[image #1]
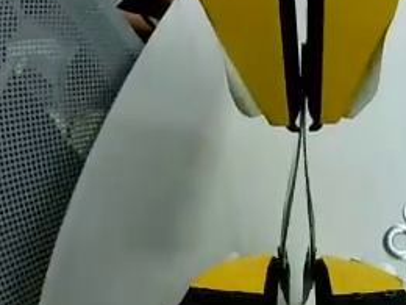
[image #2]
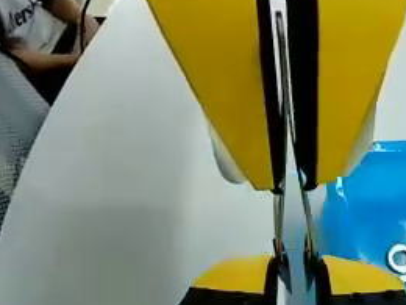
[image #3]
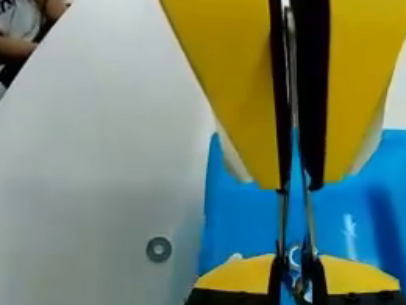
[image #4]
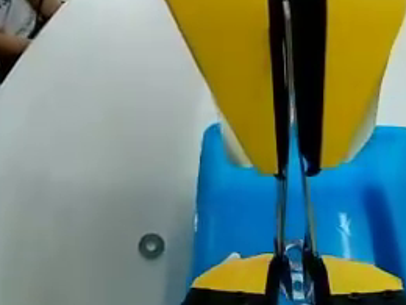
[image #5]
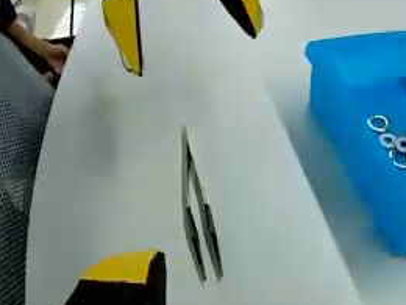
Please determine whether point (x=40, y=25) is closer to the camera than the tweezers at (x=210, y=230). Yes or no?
No
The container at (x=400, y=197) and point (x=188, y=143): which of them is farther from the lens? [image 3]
point (x=188, y=143)
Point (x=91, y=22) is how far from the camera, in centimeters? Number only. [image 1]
24.1
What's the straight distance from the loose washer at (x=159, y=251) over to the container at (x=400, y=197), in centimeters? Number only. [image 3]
14.9
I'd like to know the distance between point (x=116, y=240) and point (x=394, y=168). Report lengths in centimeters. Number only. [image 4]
17.4
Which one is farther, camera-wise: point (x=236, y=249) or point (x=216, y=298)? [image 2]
point (x=236, y=249)
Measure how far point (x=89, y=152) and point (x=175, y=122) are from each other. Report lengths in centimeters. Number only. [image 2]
7.6
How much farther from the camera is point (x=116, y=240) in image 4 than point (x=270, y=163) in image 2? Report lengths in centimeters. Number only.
13.5
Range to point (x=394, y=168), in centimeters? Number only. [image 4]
17.3
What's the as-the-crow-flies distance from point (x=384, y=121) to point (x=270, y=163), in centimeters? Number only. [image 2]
22.9
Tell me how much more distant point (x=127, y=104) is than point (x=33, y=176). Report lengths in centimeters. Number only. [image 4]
3.8
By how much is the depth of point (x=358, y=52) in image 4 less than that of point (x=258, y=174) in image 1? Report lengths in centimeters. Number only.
12.9
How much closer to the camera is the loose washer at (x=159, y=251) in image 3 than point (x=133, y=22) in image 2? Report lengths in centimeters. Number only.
19.5
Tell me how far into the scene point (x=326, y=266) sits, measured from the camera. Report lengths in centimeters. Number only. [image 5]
17.5
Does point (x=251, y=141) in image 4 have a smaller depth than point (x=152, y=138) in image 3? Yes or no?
Yes
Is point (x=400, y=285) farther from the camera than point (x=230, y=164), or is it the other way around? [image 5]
point (x=230, y=164)
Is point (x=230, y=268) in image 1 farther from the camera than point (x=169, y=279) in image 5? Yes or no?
No
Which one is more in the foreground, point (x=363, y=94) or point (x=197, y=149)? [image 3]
point (x=363, y=94)
